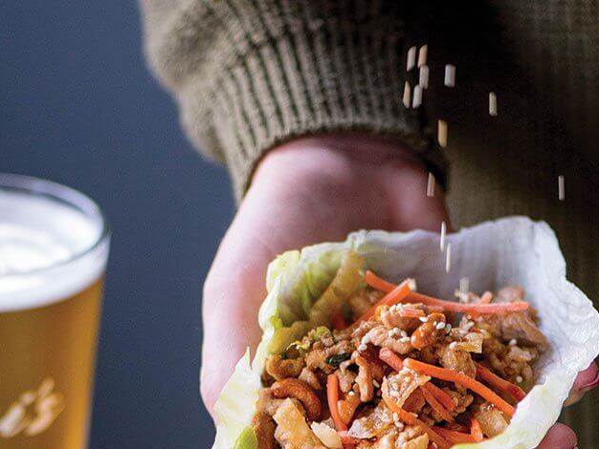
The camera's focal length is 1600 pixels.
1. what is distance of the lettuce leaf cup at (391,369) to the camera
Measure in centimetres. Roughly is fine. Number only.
45
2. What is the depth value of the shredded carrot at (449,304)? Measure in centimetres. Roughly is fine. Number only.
47
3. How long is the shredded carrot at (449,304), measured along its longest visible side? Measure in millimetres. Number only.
48
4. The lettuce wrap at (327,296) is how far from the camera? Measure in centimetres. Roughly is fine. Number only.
48
